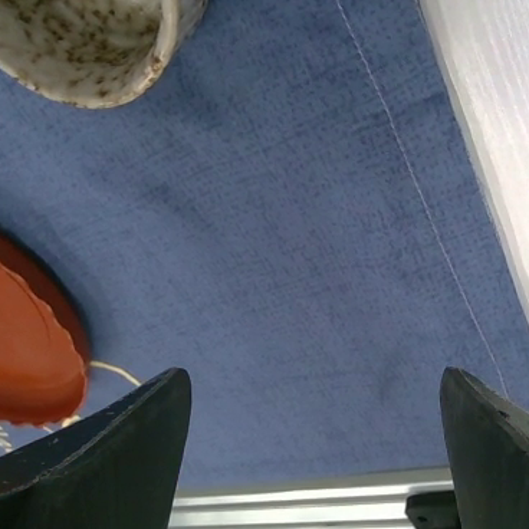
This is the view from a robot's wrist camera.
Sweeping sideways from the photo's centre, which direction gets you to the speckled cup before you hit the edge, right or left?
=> left
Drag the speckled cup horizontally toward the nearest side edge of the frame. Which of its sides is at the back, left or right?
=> right
